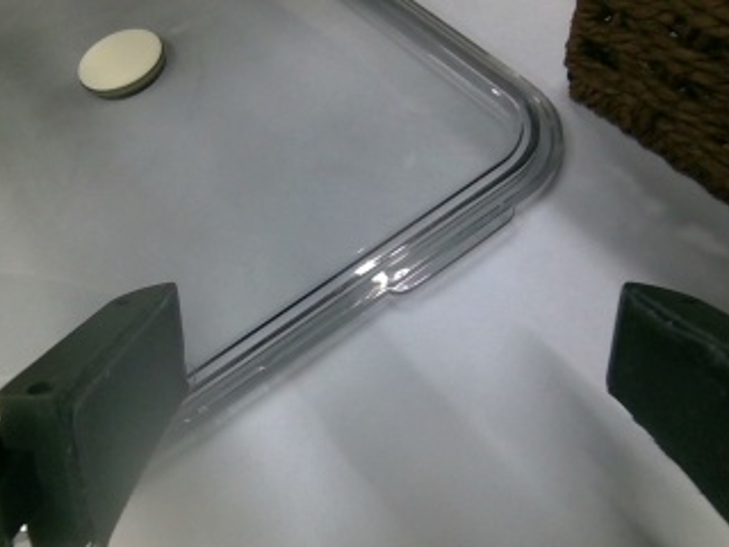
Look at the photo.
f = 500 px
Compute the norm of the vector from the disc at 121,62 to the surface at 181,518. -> ~170 millimeters
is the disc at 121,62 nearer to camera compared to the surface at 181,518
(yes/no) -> No
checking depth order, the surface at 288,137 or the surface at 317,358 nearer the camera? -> The surface at 317,358 is nearer.
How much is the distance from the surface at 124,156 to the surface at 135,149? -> 5 millimeters or so.
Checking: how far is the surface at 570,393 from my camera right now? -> 116 millimeters, roughly.
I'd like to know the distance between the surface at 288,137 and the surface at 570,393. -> About 116 millimeters apart.
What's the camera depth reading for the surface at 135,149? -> Maybe 176 millimeters.
